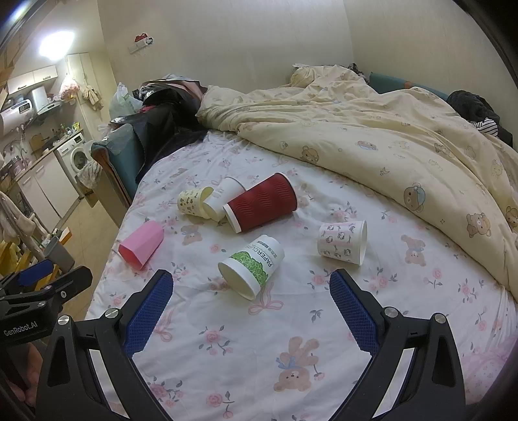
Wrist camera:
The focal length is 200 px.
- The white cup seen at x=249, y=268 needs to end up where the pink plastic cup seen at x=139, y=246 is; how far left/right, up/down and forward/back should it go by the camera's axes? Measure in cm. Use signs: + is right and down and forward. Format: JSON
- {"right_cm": -20.8, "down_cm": -1.0, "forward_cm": 7.9}
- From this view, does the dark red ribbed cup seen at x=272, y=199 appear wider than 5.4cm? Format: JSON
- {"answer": true}
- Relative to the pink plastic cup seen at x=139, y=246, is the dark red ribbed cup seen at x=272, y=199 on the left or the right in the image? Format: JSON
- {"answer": "right"}
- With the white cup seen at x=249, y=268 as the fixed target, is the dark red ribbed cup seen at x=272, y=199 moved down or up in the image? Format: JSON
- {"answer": "down"}
